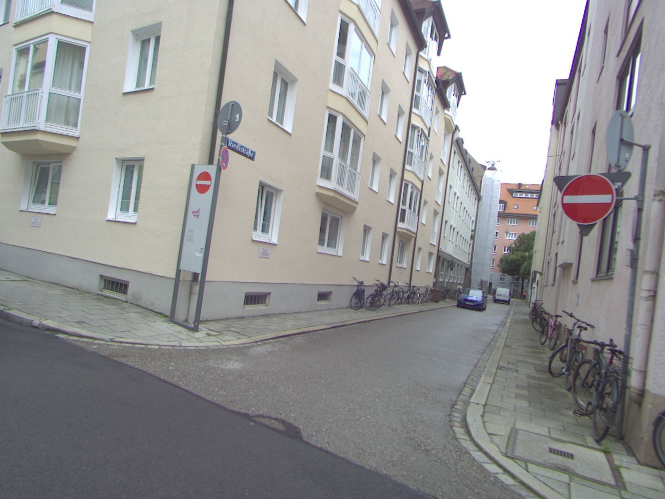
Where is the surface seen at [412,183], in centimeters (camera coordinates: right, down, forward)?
(399, -320, 2082)

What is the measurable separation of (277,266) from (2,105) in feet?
32.5

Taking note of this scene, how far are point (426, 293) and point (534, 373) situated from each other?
18.0m

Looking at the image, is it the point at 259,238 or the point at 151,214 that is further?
the point at 259,238

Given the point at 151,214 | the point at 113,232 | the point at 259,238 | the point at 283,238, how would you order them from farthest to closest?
1. the point at 283,238
2. the point at 259,238
3. the point at 113,232
4. the point at 151,214

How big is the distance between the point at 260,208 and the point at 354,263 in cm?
613

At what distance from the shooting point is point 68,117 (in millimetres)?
10275

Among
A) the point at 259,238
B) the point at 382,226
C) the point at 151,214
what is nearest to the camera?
the point at 151,214

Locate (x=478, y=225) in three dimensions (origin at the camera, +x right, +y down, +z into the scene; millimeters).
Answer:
(18031, -2894, 51391)

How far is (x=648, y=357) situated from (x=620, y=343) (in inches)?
44.2

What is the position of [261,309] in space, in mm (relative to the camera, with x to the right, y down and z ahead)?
(-1776, 1433, 10118)

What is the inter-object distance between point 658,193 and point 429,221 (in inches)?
874

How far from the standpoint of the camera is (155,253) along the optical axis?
815 cm

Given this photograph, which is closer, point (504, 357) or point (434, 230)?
point (504, 357)

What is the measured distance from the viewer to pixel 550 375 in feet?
26.1

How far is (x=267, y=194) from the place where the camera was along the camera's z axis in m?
10.3

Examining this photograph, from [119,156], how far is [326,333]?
597cm

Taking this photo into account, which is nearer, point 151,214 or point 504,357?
point 151,214

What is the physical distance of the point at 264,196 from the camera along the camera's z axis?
10140mm

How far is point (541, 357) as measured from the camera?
10101mm

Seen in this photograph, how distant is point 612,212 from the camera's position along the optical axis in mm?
4921

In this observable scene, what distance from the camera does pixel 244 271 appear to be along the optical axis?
30.7 ft

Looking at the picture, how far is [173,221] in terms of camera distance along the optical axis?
25.8ft
